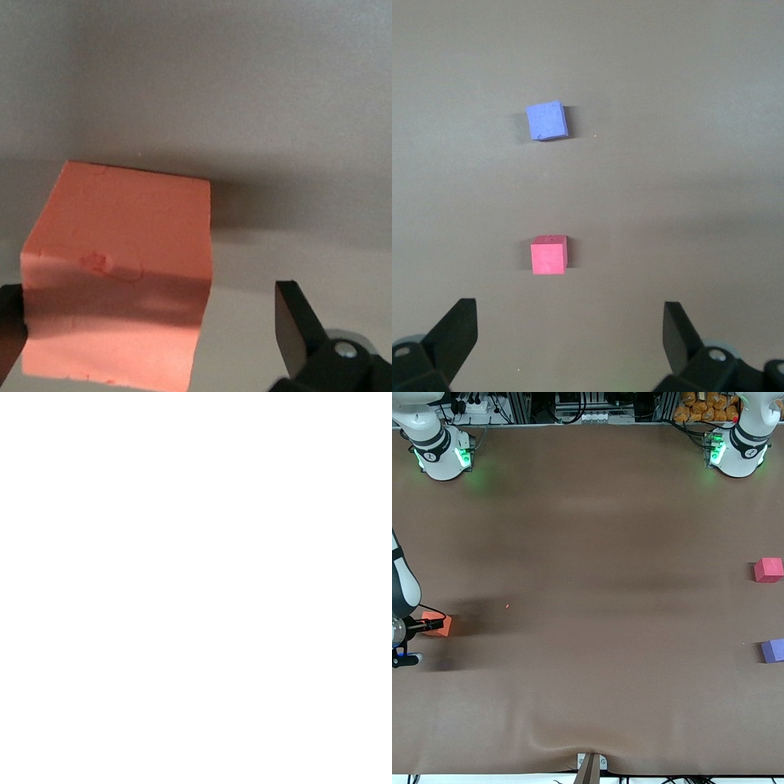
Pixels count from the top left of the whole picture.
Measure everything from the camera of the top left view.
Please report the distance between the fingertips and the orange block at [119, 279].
0.033 m
